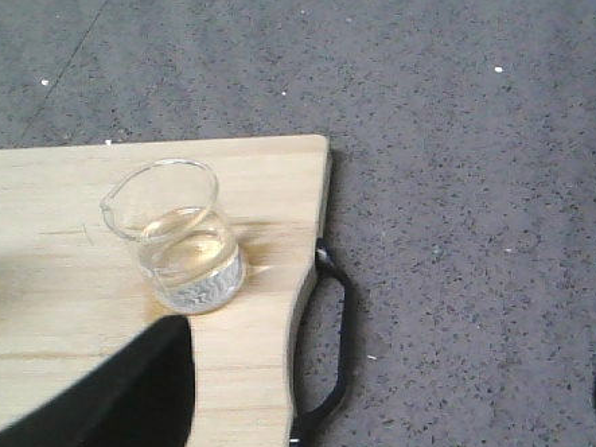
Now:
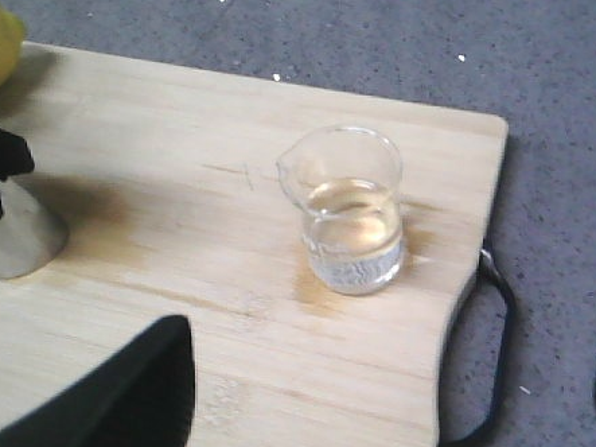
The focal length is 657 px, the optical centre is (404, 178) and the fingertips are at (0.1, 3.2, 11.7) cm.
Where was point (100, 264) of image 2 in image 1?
out of view
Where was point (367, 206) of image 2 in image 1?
[200, 232]
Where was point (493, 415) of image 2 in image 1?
[341, 383]
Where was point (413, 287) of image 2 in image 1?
[257, 293]
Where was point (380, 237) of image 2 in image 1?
[215, 255]
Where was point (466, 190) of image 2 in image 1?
[296, 201]
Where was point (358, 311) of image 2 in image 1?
[208, 326]
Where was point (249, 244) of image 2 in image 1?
[95, 293]
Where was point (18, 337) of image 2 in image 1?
out of view
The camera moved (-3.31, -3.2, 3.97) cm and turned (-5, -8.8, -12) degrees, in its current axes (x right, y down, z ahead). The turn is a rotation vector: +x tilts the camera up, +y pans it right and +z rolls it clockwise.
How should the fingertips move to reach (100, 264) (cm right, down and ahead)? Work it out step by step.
Match in image 1: out of view, so can't triangulate
Depth by eye ≈ 30.9 cm
Right of the camera = (x - centre x) × depth / focal length = (100 - 404) × 30.9 / 657 = -14.3 cm
Down from the camera = (y - centre y) × depth / focal length = (264 - 178) × 30.9 / 657 = 4.0 cm
Offset = (right, down, depth) - fingertips = (-14.3, 4.0, 30.9) - (0.1, 3.2, 11.7) = (-14.4, 0.8, 19.2) cm
Between the fingers? no
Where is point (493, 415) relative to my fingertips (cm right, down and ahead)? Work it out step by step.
Match in image 1: (341, 383)
Lens distortion: small
Without the rotation = (341, 383) rotated by (5, 8.8, 12) degrees = (408, 314)
Parallax in y = 314 - 415 = -101 px
Pixels from centre = 314 - 178 = 136 px
Depth = (focal length × move down - pixels from centre × move ahead) / parallax = (657 × (-3.2) - 136 × 3.97) / (-101) = (-2102.4 - 539.92) / (-101) = -2642.32 / (-101) = 26.2 cm
Right of the camera = (x - centre x) × depth / focal length = (493 - 404) × 26.2 / 657 = 3.5 cm
Down from the camera = (y - centre y) × depth / focal length = (415 - 178) × 26.2 / 657 = 9.5 cm
Offset = (right, down, depth) - fingertips = (3.5, 9.5, 26.2) - (0.1, 3.2, 11.7) = (3.4, 6.3, 14.5) cm
Between the fingers? no
